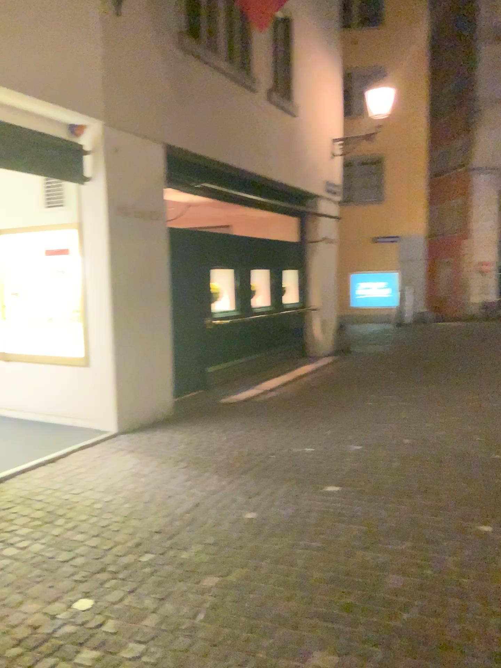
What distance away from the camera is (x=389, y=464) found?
176 inches

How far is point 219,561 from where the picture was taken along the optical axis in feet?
10.2

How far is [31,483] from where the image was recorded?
4.35 m

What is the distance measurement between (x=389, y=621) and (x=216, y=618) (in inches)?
30.7

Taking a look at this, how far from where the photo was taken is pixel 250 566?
303cm

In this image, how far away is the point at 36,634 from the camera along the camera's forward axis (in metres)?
2.57

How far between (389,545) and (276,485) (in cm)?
121

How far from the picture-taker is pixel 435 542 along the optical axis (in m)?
3.18

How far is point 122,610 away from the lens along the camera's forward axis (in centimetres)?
269

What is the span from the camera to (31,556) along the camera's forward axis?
3.26 meters

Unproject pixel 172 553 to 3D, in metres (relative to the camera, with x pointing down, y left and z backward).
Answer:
(1.33, 0.45, -3.26)

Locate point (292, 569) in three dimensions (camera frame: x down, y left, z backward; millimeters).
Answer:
(1294, -229, -2963)

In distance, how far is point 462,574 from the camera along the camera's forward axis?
2840 millimetres

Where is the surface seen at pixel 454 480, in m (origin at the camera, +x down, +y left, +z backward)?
(1.13, -1.51, -4.09)
